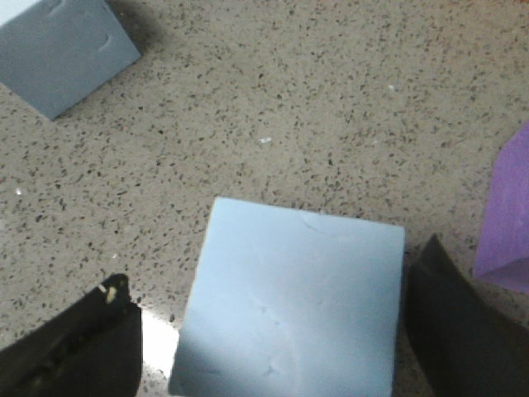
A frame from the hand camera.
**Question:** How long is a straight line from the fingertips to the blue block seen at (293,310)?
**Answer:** I'd put it at 7mm.

